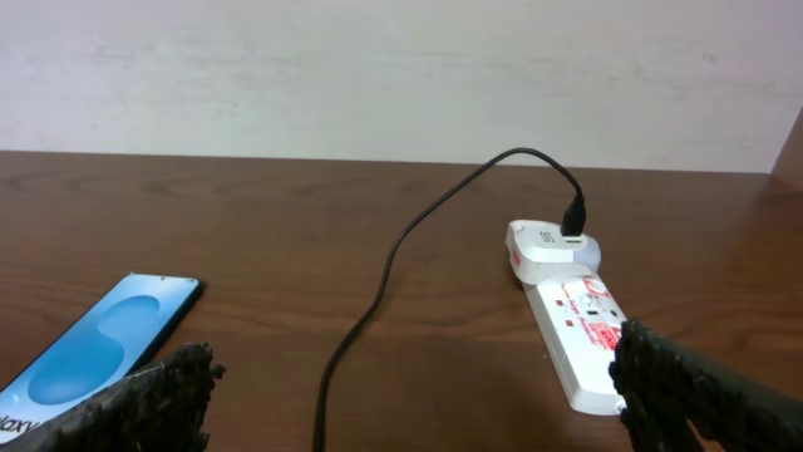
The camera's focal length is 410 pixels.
Prompt: Figure out the distance from the fingertips to the phone.
Response: 298 mm

